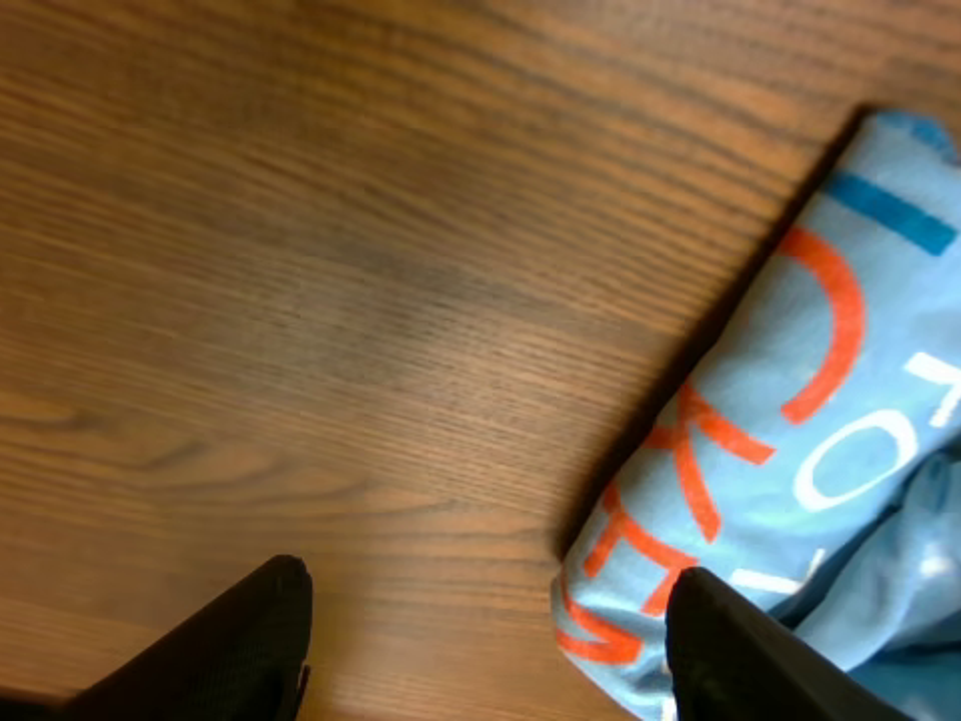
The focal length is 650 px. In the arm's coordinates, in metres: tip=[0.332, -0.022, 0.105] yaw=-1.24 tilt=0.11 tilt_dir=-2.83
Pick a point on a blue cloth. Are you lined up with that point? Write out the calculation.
Blue cloth: at (925, 337)
Spot straight below the gripper: (492, 269)
Gap right in the picture ≈ 0.114 m
Gap up in the picture ≈ -0.004 m
Picture right, in the arm's axes = (cos(yaw), sin(yaw)) = (cos(-1.24), sin(-1.24)) = (0.325, -0.946)
Picture up, in the arm's axes = (-sin(yaw), cos(yaw)) = (0.946, 0.325)
Move = gap right · picture right + gap up · picture up = 0.114 · (0.325, -0.946) + (-0.004) · (0.946, 0.325) = (0.033, -0.109) m
Goal = tip + move = (0.332, -0.022) + (0.033, -0.109) = (0.365, -0.131) m
Distance to move = √(0.033² + (-0.109)²) = 0.114 m
Lined up (within 0.02 m)? 0.114 ≥ 0.02, so no
